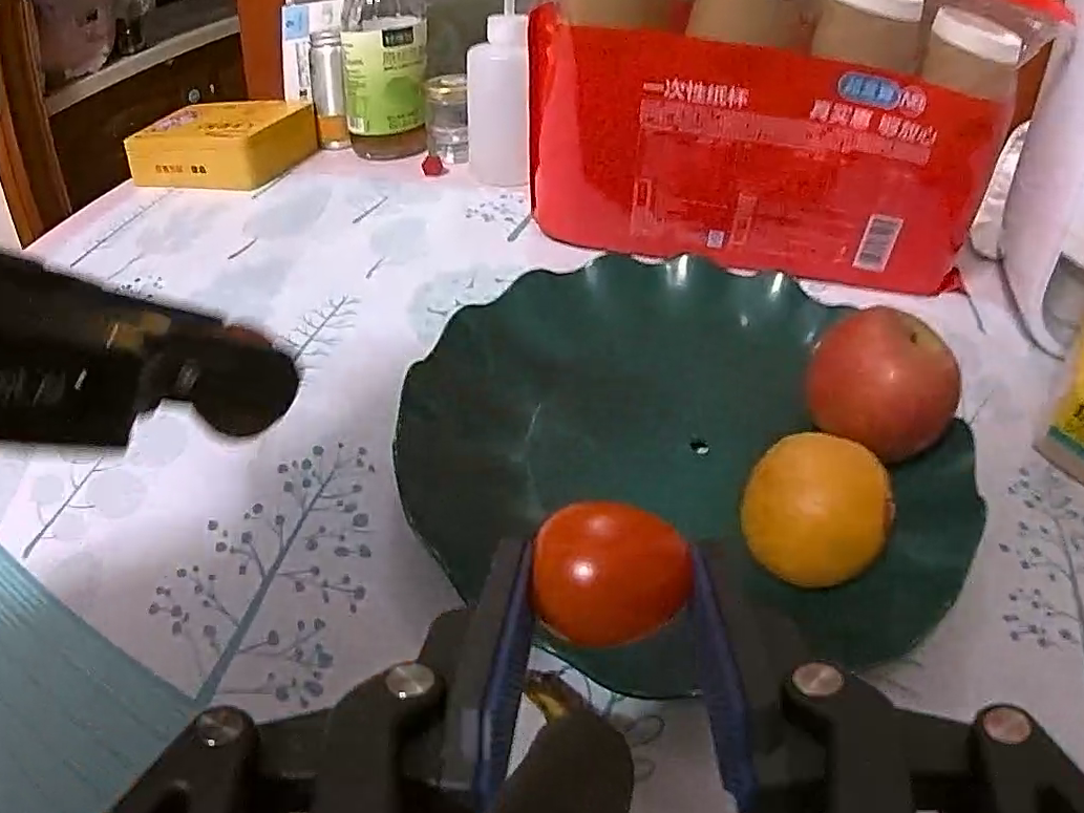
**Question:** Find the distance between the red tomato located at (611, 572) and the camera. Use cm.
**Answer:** That's 10.6 centimetres.

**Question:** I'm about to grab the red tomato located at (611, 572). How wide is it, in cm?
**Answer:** Around 2.9 centimetres, I'd say.

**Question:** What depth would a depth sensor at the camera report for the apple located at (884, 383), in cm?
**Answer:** The depth is 23.6 centimetres.

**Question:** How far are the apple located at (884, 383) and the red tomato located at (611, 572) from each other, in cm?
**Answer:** Roughly 17.3 centimetres.

